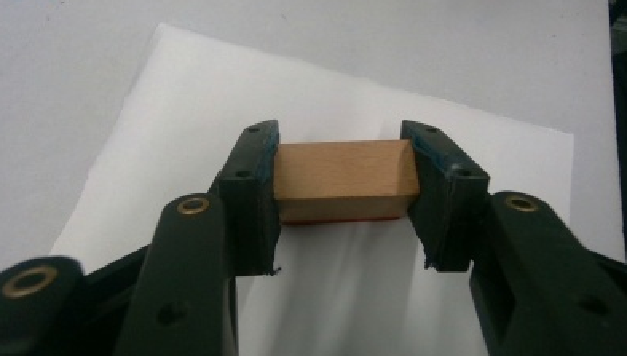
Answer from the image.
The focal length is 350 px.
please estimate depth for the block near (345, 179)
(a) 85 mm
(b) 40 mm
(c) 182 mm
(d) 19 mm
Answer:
(a)
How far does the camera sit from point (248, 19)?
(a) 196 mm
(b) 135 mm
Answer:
(b)
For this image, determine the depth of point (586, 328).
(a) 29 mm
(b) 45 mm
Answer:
(b)
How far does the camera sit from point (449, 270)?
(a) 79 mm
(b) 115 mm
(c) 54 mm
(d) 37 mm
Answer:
(a)
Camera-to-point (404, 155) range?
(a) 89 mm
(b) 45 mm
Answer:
(a)
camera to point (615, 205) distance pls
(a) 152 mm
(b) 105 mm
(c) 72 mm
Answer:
(b)
